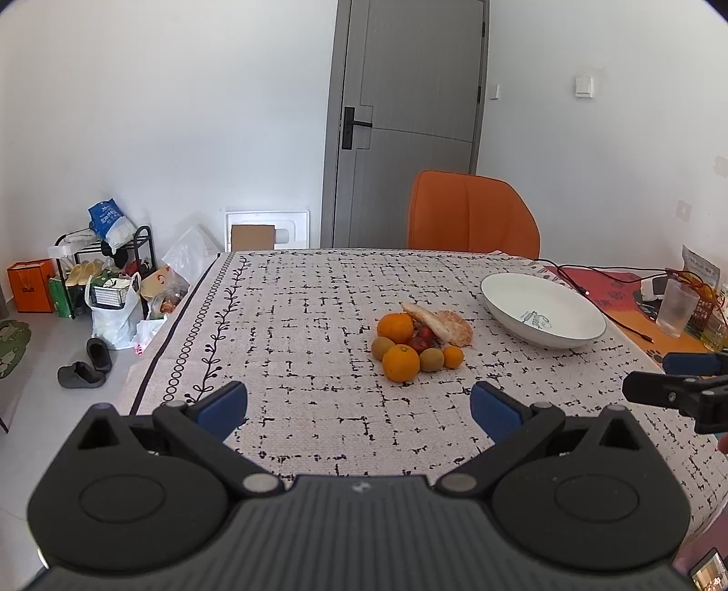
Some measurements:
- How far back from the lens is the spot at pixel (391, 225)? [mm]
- approximately 1910 millimetres
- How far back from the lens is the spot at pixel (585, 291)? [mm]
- approximately 606 millimetres
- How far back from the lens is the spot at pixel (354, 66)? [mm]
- approximately 1463 millimetres
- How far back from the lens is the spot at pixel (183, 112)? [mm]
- approximately 1415 millimetres
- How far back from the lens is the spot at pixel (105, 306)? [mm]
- approximately 1342 millimetres
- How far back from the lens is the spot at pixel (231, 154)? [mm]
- approximately 1587 millimetres
